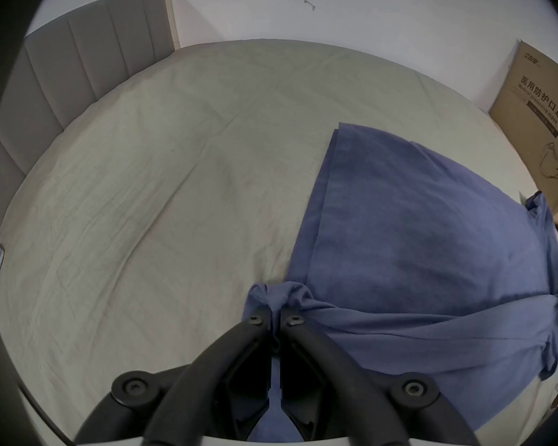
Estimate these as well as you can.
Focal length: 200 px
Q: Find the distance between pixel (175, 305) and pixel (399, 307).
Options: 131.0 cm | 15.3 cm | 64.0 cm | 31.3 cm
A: 15.3 cm
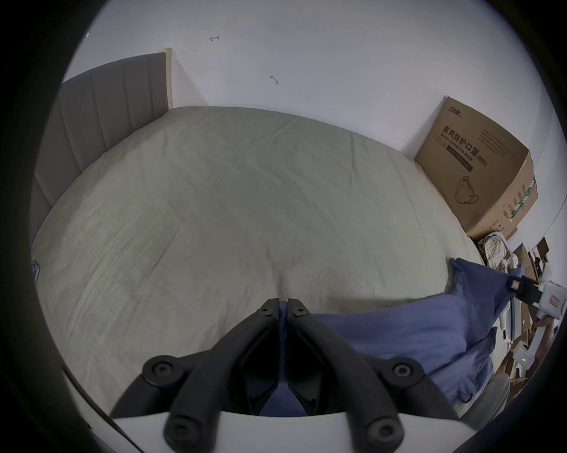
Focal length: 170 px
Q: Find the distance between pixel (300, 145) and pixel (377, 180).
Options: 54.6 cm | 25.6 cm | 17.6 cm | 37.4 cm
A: 25.6 cm
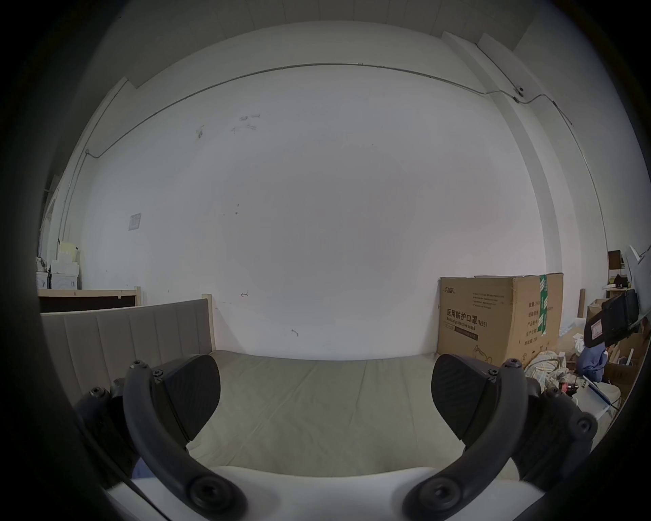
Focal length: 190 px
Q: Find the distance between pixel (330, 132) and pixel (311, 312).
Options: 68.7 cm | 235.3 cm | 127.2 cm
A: 127.2 cm
